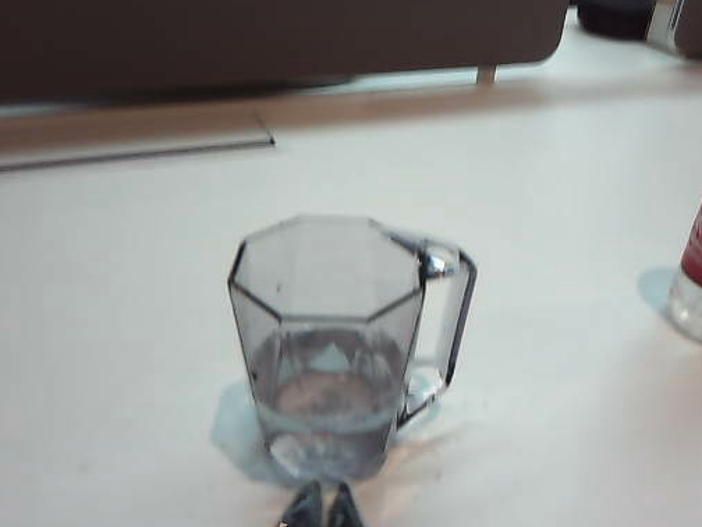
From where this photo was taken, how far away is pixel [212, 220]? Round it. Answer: 49 cm
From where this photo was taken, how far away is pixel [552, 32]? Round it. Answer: 80 cm
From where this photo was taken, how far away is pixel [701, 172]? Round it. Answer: 60 cm
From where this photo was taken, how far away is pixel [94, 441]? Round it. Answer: 31 cm
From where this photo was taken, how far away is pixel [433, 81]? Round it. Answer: 81 cm
